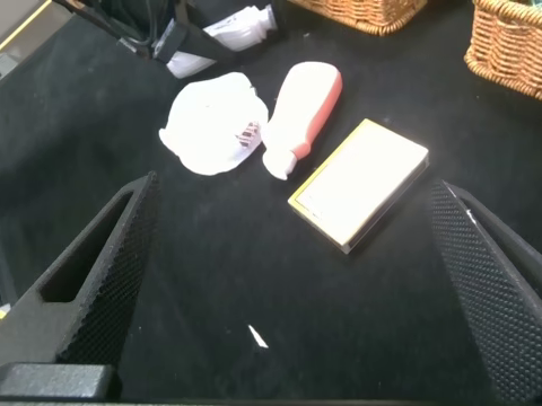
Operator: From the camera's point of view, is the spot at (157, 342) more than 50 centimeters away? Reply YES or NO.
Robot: NO.
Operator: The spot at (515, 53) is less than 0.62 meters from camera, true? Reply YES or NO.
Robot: YES.
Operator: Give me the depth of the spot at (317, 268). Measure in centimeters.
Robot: It's 27.8 centimeters away.
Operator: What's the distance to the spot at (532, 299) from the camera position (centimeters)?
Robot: Approximately 7.2 centimeters.
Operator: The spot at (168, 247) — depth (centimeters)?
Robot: The depth is 34.4 centimeters.
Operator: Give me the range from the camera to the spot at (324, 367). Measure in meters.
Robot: The depth is 0.244 meters.
